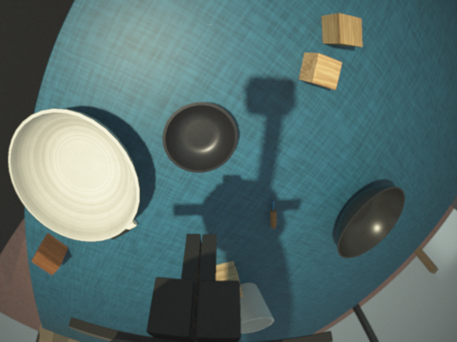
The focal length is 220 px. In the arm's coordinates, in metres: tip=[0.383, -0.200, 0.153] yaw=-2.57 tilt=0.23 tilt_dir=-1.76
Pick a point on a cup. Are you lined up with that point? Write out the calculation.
Cup: pixel (253, 310)
Where the gripper would land: (191, 146)
Error right in the picture ≈ 0.088 m
Error up in the picture ≈ -0.293 m
Picture right, in the arm's axes = (cos(yaw), sin(yaw)) = (cos(-2.57), sin(-2.57)) = (-0.841, -0.541)
Picture up, in the arm's axes = (-sin(yaw), cos(yaw)) = (0.541, -0.841)
Move = error right * picture right + error up * picture up = 0.088 * (-0.841, -0.541) + (-0.293) * (0.541, -0.841) = (-0.233, 0.199) m
Target = tip + move = (0.383, -0.200) + (-0.233, 0.199) = (0.150, -0.001) m
Length of the move = sqrt((-0.233)^2 + 0.199^2) = 0.306 m
Lined up (within 0.02 m)? 0.306 >= 0.02, so no
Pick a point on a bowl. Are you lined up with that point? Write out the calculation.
Bowl: pixel (200, 137)
Where the gripper would land: (191, 146)
Error right in the picture ≈ 0.010 m
Error up in the picture ≈ 0.012 m
Picture right, in the arm's axes = (cos(yaw), sin(yaw)) = (cos(-2.57), sin(-2.57)) = (-0.841, -0.541)
Picture up, in the arm's axes = (-sin(yaw), cos(yaw)) = (0.541, -0.841)
Move = error right * picture right + error up * picture up = 0.010 * (-0.841, -0.541) + 0.012 * (0.541, -0.841) = (-0.002, -0.016) m
Target = tip + move = (0.383, -0.200) + (-0.002, -0.016) = (0.381, -0.216) m
Length of the move = sqrt((-0.002)^2 + (-0.016)^2) = 0.016 m
Lined up (within 0.02 m)? 0.016 < 0.02, so yes
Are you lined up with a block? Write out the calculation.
Block: pixel (320, 70)
Where the gripper would land: (191, 146)
Error right in the picture ≈ 0.131 m
Error up in the picture ≈ 0.093 m
Picture right, in the arm's axes = (cos(yaw), sin(yaw)) = (cos(-2.57), sin(-2.57)) = (-0.841, -0.541)
Picture up, in the arm's axes = (-sin(yaw), cos(yaw)) = (0.541, -0.841)
Move = error right * picture right + error up * picture up = 0.131 * (-0.841, -0.541) + 0.093 * (0.541, -0.841) = (-0.060, -0.149) m
Target = tip + move = (0.383, -0.200) + (-0.060, -0.149) = (0.323, -0.349) m
Length of the move = sqrt((-0.060)^2 + (-0.149)^2) = 0.161 m
Lined up (within 0.02 m)? 0.161 >= 0.02, so no
